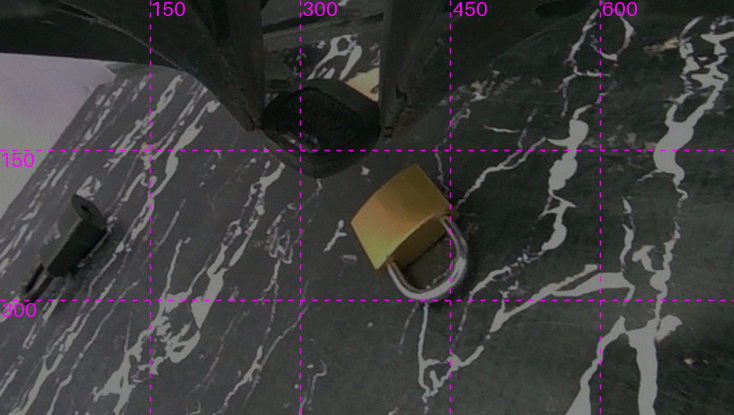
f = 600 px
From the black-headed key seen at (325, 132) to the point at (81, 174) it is 511 millimeters.
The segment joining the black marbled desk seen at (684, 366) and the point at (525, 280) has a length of 52 millimeters.
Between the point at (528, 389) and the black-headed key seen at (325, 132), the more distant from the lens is the point at (528, 389).
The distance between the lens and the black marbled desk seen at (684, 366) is 154 millimeters.
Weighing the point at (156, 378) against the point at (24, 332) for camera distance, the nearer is the point at (156, 378).
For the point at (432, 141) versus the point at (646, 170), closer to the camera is the point at (646, 170).
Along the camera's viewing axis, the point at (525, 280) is 195 millimeters out.
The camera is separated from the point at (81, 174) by 571 millimeters.
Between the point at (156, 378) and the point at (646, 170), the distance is 235 millimeters.
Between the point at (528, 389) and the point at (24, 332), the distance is 404 millimeters.
